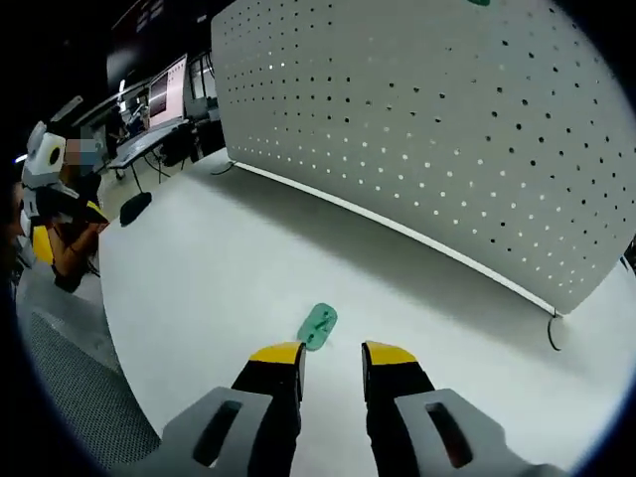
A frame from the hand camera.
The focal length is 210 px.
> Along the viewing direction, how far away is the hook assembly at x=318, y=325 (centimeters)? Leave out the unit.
17.4
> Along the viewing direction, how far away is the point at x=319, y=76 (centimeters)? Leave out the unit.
19.1
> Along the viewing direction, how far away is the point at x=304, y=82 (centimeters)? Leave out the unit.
20.7
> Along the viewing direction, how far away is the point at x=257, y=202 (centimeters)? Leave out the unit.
31.7
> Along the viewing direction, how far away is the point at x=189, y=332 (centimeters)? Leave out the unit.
16.5
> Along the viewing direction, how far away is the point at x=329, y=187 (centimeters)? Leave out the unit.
29.9
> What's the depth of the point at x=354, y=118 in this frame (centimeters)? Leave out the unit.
20.8
